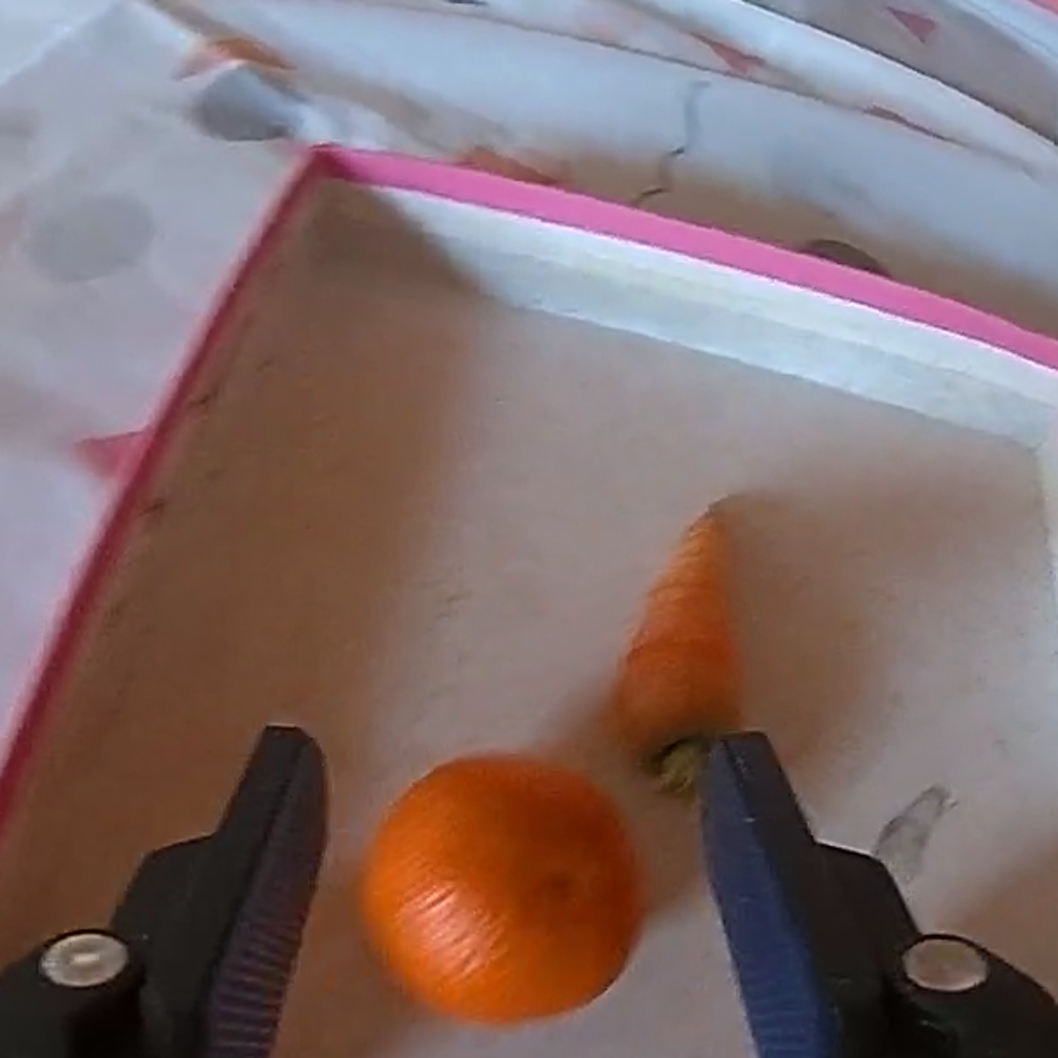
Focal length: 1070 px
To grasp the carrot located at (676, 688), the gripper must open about 18mm.
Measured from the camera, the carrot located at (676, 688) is 168mm away.
